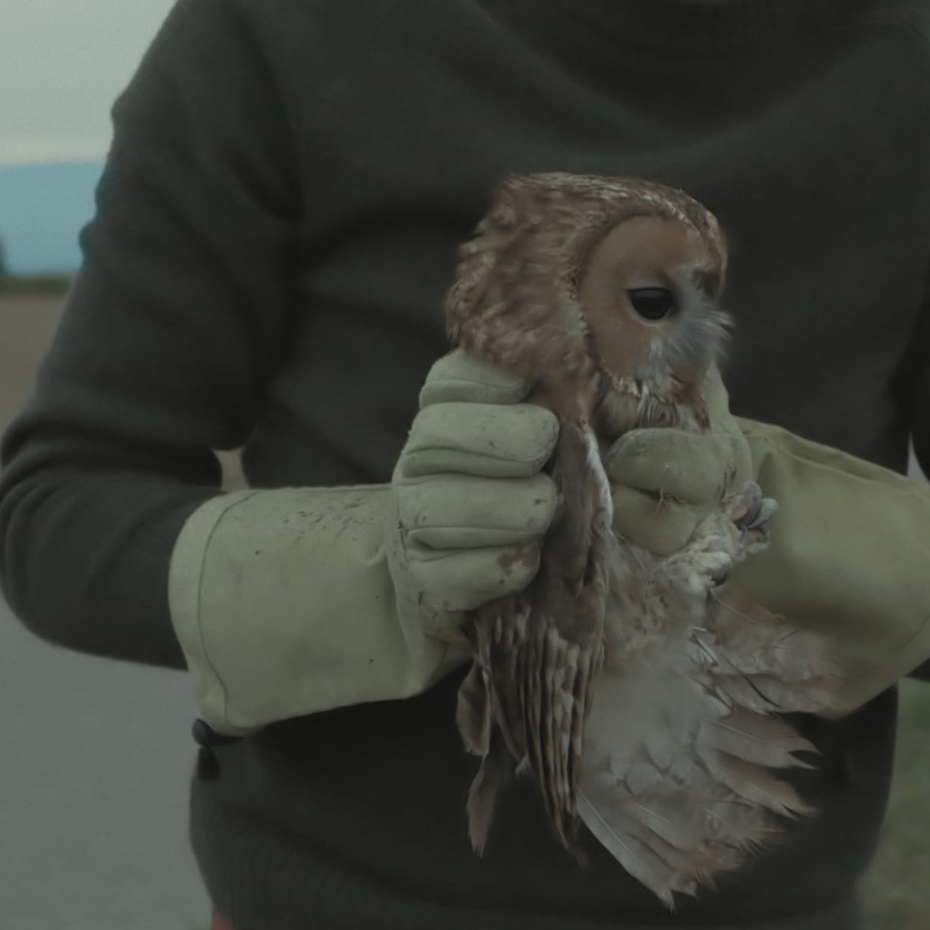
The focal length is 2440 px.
less depth (the spot at column 266, row 839 vs the owl @ column 603, row 605): owl @ column 603, row 605
depth to the glove cuff @ column 294, row 608 (feet): 4.2
Euclidean distance the owl @ column 603, row 605 to the spot at column 546, row 566 (feet): 0.1
